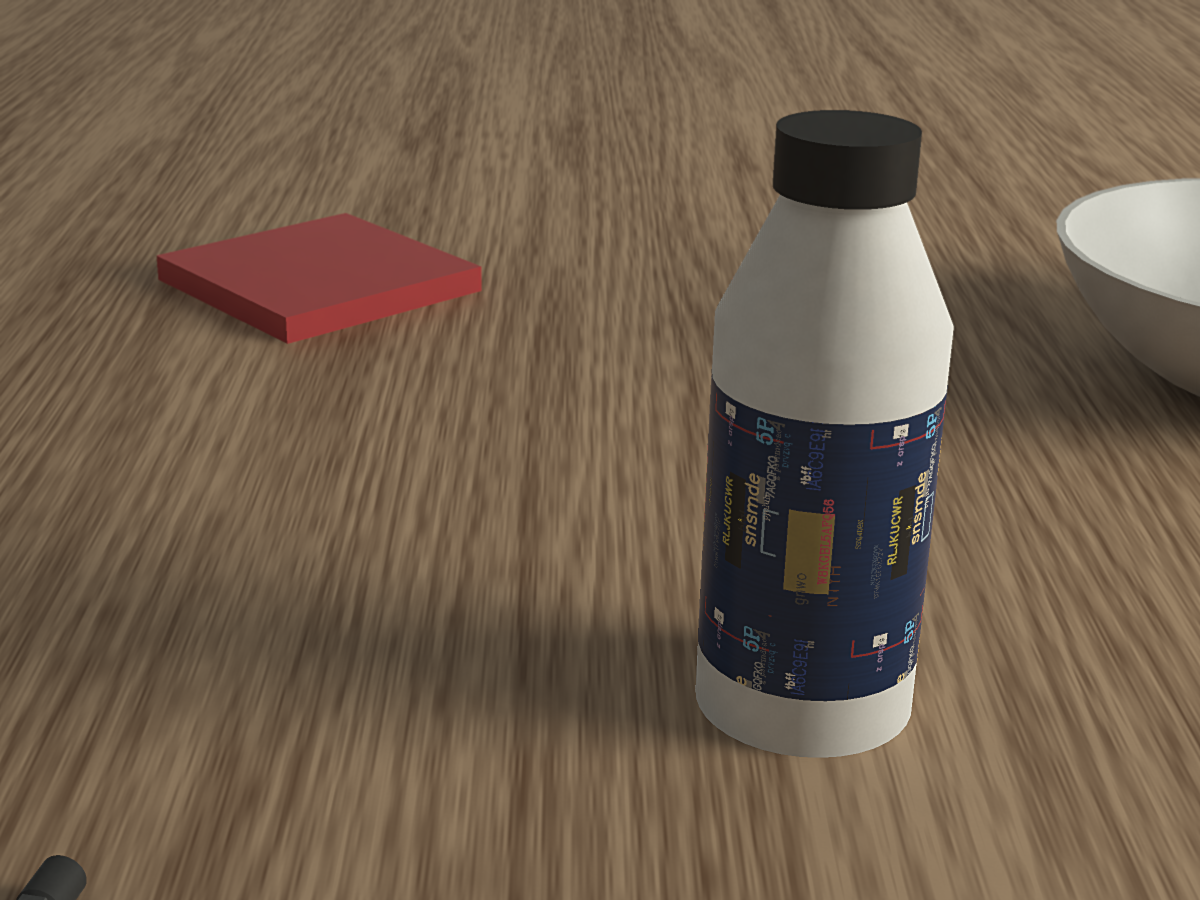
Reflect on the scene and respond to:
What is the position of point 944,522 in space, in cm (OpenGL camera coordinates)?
(9.9, -2.1, -51.6)

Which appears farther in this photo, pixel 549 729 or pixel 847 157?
pixel 549 729

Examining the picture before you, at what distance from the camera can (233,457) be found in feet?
1.788

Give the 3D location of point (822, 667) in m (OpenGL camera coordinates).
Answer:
(0.049, -0.048, -0.397)

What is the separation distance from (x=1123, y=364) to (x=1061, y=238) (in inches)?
2.27

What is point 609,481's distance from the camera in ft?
1.757

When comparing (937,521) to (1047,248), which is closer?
(937,521)

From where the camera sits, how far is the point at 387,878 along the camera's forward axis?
0.364 metres

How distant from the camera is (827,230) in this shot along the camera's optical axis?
0.368m

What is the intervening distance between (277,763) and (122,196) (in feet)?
1.473

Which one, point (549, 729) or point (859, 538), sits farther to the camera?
point (549, 729)

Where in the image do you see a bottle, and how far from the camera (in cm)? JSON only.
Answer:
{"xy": [823, 449], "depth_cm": 37.5}

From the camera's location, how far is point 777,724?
405mm

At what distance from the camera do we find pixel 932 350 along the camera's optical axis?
1.227ft

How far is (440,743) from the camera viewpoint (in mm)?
408

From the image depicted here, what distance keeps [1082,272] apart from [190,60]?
2.015 ft

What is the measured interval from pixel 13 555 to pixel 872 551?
238mm

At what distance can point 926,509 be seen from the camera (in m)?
0.394
